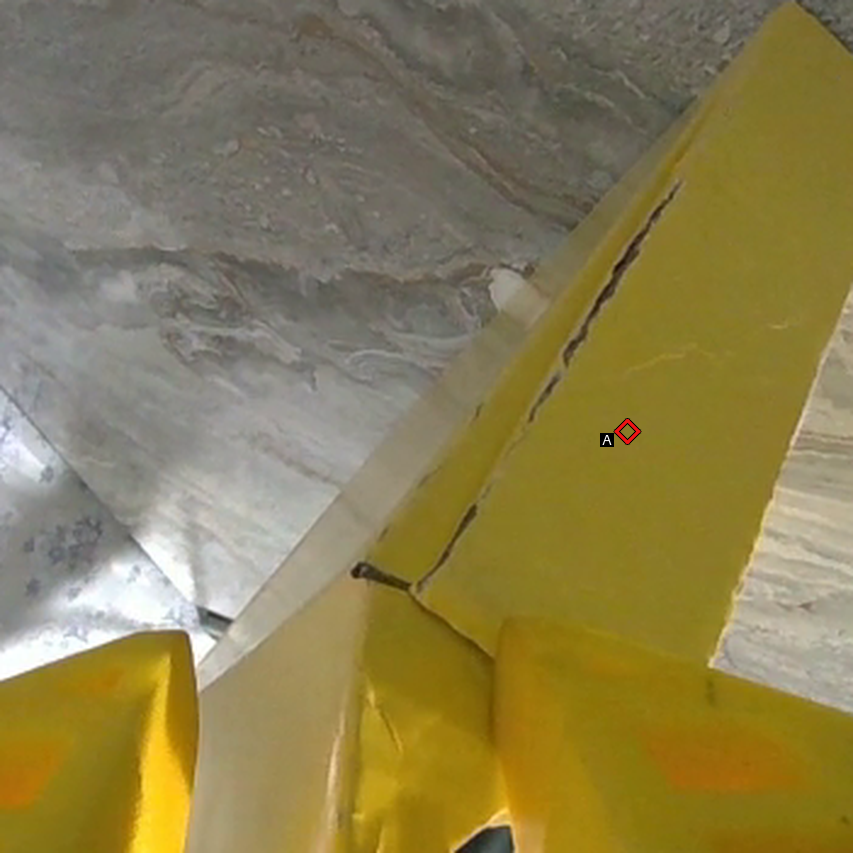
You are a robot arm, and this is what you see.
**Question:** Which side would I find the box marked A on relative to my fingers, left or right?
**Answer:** right

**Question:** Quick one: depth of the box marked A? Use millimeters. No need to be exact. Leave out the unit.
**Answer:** 120

